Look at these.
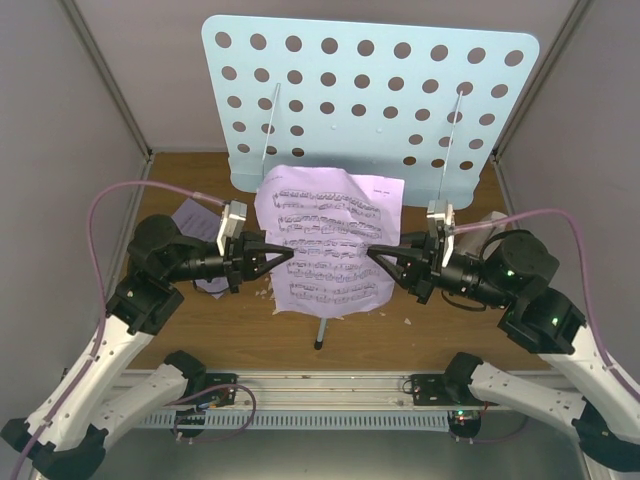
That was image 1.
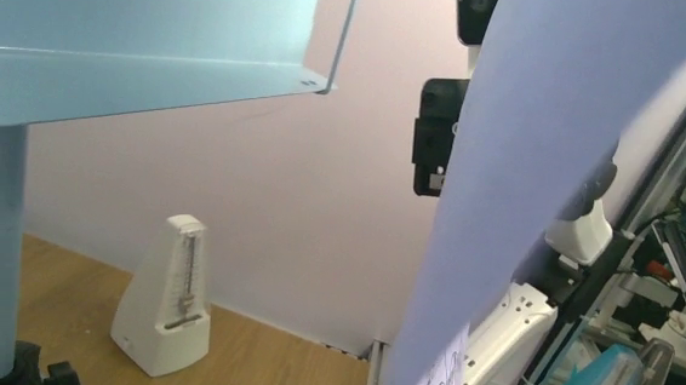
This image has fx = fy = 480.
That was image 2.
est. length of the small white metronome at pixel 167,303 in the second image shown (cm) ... 19.2
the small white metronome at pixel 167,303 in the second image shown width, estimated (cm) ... 10.5
